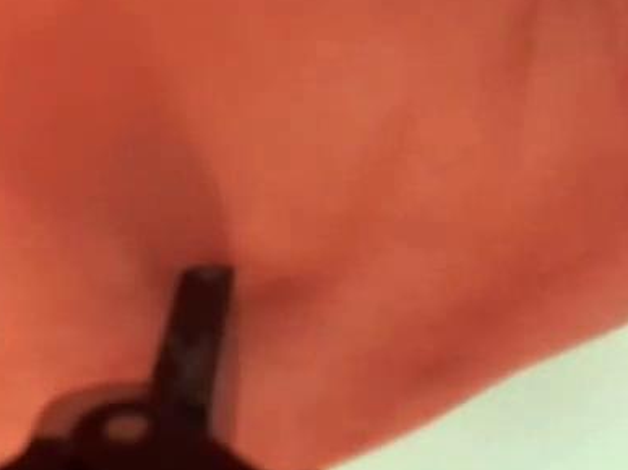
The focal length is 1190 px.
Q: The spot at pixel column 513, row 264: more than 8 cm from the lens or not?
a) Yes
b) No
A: a)
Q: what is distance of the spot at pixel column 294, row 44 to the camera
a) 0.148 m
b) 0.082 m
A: a)
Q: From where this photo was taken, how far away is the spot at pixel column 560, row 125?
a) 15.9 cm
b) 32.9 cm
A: a)
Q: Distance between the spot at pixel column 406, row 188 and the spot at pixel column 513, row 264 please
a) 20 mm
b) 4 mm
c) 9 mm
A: a)
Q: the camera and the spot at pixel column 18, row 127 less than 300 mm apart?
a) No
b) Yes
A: b)
